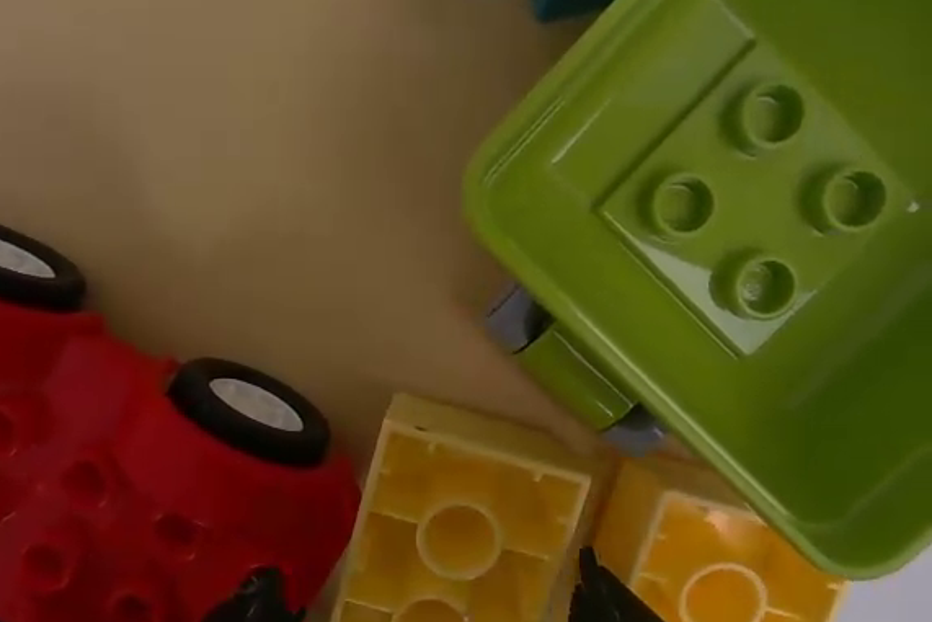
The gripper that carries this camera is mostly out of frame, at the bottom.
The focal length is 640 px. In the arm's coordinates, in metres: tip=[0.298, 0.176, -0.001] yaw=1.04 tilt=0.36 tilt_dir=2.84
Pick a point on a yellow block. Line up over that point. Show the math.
Yellow block: at (459, 546)
Spot straight below the gripper: (428, 594)
Error right in the picture ≈ 0.005 m
Error up in the picture ≈ 0.007 m
Picture right, in the arm's axes = (cos(yaw), sin(yaw)) = (cos(1.04), sin(1.04)) = (0.506, 0.862)
Picture up, in the arm's axes = (-sin(yaw), cos(yaw)) = (-0.862, 0.506)
Move = error right × picture right + error up × picture up = 0.005 × (0.506, 0.862) + 0.007 × (-0.862, 0.506) = (-0.004, 0.008) m
Goal = tip + move = (0.298, 0.176) + (-0.004, 0.008) = (0.294, 0.184) m
Distance to move = √((-0.004)² + 0.008²) = 0.009 m
Already lined up (within 0.02 m)? 0.009 < 0.02, so yes
